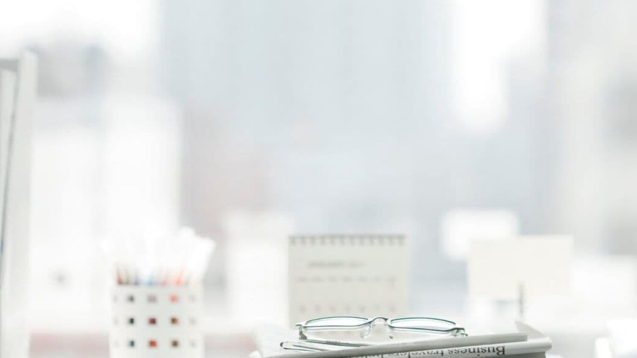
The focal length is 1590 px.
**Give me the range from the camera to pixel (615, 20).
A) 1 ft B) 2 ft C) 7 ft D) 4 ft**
C

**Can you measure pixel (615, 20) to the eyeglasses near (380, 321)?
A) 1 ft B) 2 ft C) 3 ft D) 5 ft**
C

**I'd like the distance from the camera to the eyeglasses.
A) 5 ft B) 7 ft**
A

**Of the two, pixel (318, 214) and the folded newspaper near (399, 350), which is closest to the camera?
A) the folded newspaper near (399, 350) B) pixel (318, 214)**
A

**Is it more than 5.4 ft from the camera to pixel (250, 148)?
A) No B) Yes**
B

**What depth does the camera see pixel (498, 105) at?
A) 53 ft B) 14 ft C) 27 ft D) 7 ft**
D

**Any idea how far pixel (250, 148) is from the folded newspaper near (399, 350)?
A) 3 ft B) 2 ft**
A

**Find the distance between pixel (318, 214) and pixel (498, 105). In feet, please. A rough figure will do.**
1 ft

